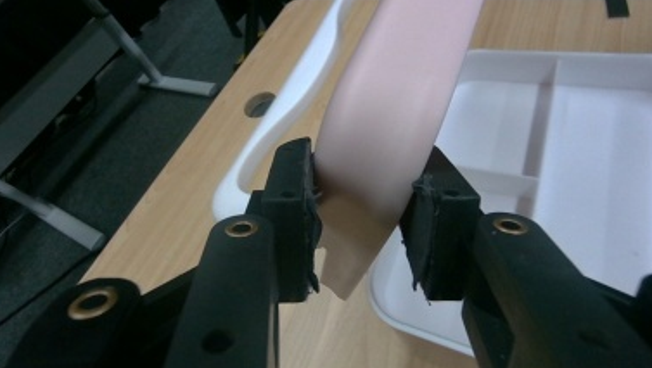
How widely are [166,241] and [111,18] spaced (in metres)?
1.61

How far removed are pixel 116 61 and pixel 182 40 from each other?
415 millimetres

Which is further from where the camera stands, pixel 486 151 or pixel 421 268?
pixel 486 151

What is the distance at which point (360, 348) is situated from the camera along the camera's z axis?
1.043ft

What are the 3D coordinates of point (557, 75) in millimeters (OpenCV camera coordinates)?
(167, -79, 266)

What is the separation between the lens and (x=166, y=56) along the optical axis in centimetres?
199.4

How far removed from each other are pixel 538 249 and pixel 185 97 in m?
1.85

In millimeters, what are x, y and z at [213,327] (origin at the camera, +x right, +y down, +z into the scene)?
(-16, 21, 54)

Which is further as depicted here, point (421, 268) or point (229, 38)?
point (229, 38)

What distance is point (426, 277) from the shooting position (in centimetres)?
8.9

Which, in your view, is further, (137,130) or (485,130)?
(137,130)

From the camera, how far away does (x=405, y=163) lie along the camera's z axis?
0.09 metres

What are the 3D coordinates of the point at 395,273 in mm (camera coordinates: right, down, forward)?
(44, 57, 238)

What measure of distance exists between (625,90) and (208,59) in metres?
1.87

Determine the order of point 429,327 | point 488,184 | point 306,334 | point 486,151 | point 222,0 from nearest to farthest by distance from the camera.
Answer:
point 429,327 → point 488,184 → point 486,151 → point 306,334 → point 222,0

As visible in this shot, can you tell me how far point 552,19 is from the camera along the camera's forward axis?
1.513ft

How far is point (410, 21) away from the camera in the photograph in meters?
0.09

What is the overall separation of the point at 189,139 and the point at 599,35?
21.21 inches

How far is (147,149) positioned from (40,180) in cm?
55.2

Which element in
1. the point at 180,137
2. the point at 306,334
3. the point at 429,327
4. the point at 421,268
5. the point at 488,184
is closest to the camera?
the point at 421,268

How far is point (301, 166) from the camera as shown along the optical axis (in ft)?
0.32

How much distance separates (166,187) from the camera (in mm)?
500

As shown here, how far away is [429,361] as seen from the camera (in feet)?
0.97
